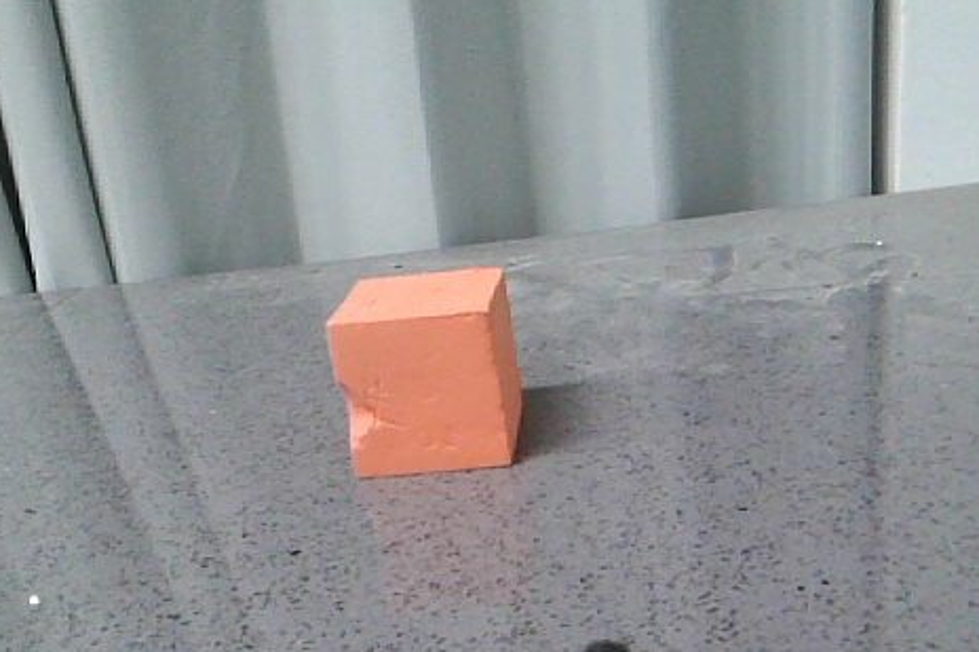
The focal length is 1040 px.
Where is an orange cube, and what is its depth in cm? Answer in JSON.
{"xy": [420, 342], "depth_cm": 36.9}
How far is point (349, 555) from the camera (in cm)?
33.9
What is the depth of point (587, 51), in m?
0.674
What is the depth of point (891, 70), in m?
0.682
